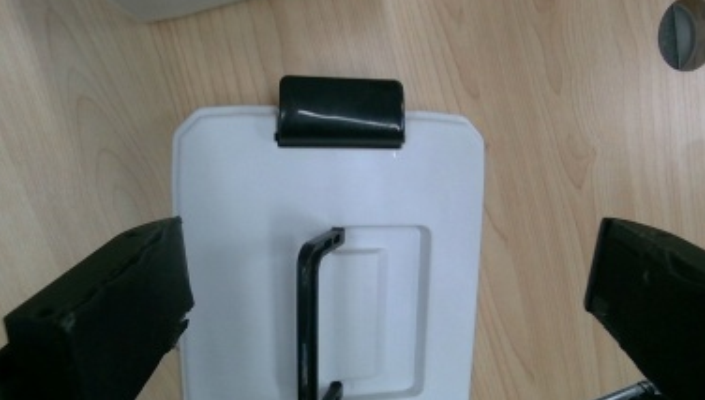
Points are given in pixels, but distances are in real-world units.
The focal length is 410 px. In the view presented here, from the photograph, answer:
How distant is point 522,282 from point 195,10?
0.267 metres

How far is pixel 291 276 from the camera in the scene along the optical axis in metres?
0.229

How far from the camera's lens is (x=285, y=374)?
0.776ft

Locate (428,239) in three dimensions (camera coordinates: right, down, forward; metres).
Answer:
(0.045, 0.023, 0.241)

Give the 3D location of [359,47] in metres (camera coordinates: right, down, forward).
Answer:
(0.004, -0.090, 0.244)

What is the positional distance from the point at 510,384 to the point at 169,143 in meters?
0.284

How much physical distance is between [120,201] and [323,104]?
131 mm

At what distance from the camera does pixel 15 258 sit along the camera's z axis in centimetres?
22.9

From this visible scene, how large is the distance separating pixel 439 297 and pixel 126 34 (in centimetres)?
23.2

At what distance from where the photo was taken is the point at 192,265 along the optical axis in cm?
21.8

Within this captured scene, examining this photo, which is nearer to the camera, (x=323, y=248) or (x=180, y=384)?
(x=323, y=248)

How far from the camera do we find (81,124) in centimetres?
22.5

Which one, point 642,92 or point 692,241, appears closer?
point 642,92

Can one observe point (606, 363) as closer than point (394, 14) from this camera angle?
No

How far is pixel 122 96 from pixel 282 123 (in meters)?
0.095

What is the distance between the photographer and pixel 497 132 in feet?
0.872

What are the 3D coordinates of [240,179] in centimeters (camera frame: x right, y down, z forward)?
(-5.9, -1.1, 21.6)

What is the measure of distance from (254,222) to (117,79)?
0.109 metres

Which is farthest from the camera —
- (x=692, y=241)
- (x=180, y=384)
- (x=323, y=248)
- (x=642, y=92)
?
(x=692, y=241)

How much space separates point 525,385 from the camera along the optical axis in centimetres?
29.8

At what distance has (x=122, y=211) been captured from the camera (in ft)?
0.770

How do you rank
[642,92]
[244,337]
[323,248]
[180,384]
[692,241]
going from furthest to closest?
[692,241], [642,92], [180,384], [244,337], [323,248]

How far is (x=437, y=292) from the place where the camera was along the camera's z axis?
0.245m
